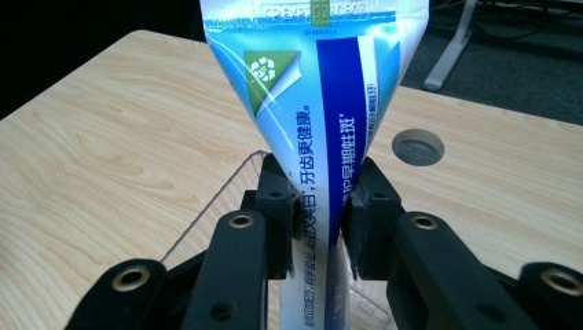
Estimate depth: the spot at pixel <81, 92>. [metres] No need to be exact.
Approximately 0.45 metres

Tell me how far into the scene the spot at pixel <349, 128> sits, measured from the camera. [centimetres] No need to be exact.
Approximately 8 centimetres

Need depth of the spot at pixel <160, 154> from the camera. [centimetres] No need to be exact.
Approximately 35 centimetres

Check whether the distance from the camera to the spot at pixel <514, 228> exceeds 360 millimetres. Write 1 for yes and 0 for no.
0

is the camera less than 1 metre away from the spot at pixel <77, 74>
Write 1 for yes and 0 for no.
1

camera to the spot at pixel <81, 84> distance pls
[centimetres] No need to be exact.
Approximately 47 centimetres

